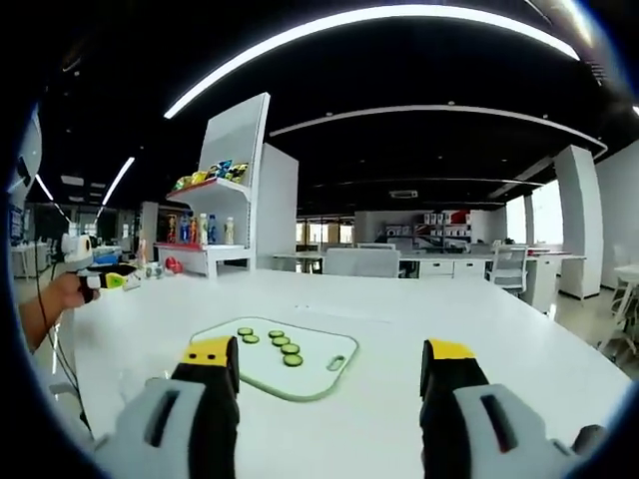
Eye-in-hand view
Find out if point (388, 317) is farther than 100 cm from the camera

No.

So how far away from us is point (494, 330) in this picture? (Unit: cm) Reply in plain English.

Looks like 32.2 cm.

Given point (356, 275) and point (276, 416), return the one closer to the camera. Reply in plain English.

Point (276, 416) is closer to the camera.

From where the camera is, is point (279, 335) the more distant one compared to point (389, 388)?

Yes.

For this image, determine the depth of point (370, 352). (Unit: cm) Reply in plain English.

That's 32.1 cm.

Distance between point (356, 275) and point (279, 335) please
(Unit: cm) Reply in plain English.

86.4 cm

How far are point (494, 330) and point (370, 352) from each other? (Unit: cm) Reply in plain English.

They're about 28.3 cm apart.

